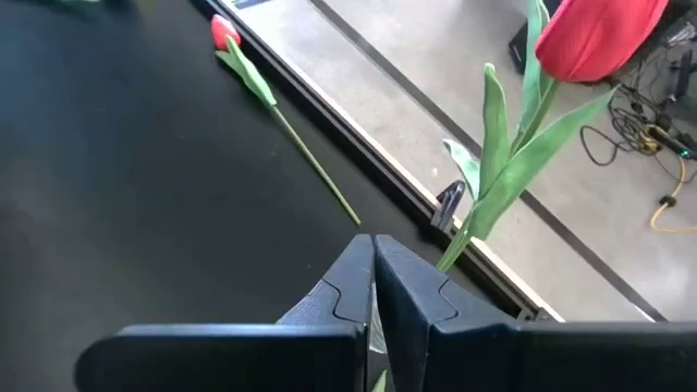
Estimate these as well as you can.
**Depth to the red tulip @ (595, 39), please. Spell it out.**
thirteen centimetres

**Which one is more distant from the lens: the spot at (216, 162) or the spot at (183, 270)?**
the spot at (216, 162)

**Compute the depth of the spot at (435, 376) in camera coordinates. Spell it out.**
six centimetres

**Distance of the spot at (215, 299) from the lens? Spell it out.**
thirty-four centimetres

**The spot at (386, 45) to the red tulip @ (595, 39), how far? Spell it out.**
one hundred eighty-nine centimetres

